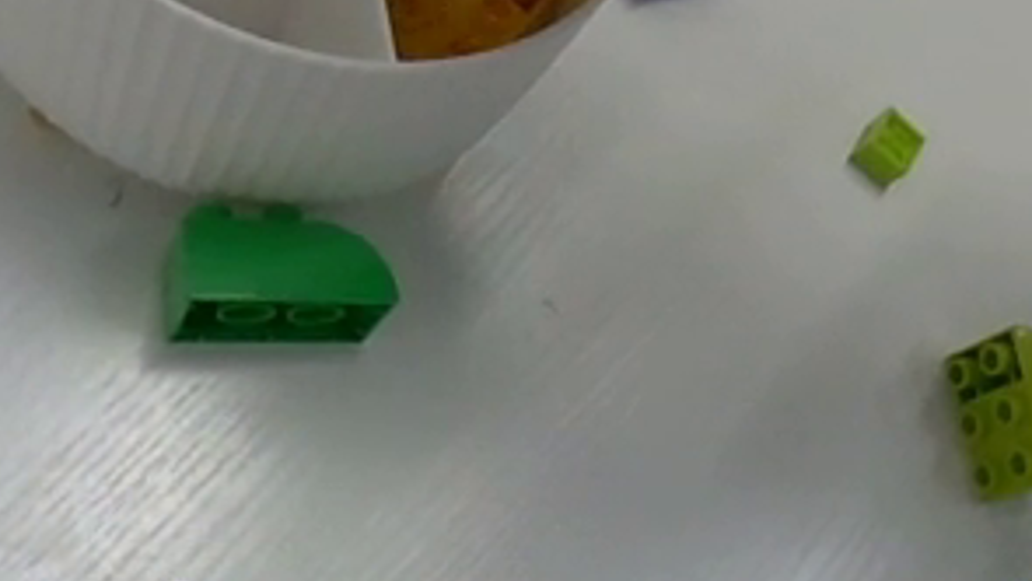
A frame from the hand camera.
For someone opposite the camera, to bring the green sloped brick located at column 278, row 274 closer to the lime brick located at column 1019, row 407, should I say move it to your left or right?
left

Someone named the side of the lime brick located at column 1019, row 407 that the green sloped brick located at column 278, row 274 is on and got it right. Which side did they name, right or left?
left

